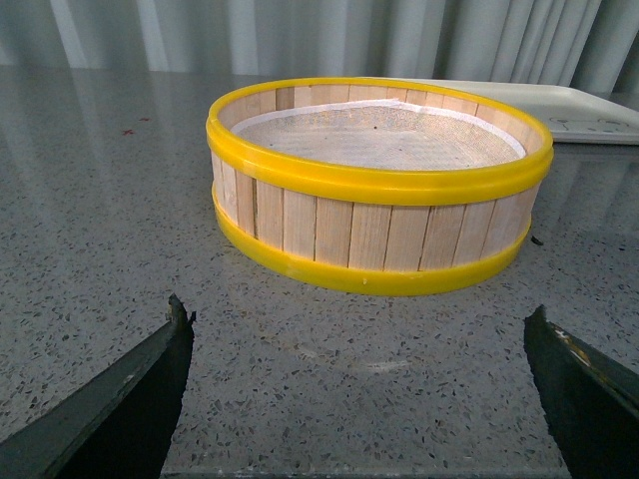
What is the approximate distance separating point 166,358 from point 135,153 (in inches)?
12.58

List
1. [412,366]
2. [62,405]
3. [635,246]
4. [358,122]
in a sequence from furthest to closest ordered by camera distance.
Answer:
[358,122]
[635,246]
[412,366]
[62,405]

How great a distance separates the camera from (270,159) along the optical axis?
7.27 inches

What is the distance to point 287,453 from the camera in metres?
0.13

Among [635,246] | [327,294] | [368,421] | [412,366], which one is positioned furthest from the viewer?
[635,246]

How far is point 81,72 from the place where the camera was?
660mm

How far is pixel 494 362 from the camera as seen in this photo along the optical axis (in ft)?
0.55

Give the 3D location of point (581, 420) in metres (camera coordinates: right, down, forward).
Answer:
(0.053, 0.036, 0.080)

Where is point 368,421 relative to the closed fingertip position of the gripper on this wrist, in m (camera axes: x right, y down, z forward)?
(0.009, 0.042, 0.041)

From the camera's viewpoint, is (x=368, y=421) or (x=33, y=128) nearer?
(x=368, y=421)

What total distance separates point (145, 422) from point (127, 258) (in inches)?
6.37

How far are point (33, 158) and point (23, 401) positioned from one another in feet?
0.88

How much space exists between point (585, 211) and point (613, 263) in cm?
7.5

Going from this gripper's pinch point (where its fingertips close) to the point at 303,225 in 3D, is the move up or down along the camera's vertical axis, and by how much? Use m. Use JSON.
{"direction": "up", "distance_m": 0.031}

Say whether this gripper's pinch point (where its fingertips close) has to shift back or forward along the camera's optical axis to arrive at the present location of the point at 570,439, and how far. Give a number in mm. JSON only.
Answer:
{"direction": "back", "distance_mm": 18}

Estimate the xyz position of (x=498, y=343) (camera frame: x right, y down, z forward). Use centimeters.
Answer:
(8.1, 4.4, 17.8)

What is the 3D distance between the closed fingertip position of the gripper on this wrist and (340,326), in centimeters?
8.3

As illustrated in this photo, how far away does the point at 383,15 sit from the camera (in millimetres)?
677

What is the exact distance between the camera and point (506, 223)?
0.20 m

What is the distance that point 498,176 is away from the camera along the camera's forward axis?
0.596ft

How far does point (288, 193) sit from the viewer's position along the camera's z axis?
0.610ft

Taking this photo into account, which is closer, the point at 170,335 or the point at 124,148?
the point at 170,335

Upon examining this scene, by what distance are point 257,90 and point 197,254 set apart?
0.499 ft

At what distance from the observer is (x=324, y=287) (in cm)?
20.4

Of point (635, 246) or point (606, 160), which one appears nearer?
point (635, 246)

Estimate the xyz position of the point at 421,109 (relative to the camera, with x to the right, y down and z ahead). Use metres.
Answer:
(0.090, -0.120, 0.349)

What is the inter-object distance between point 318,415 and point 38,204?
244 millimetres
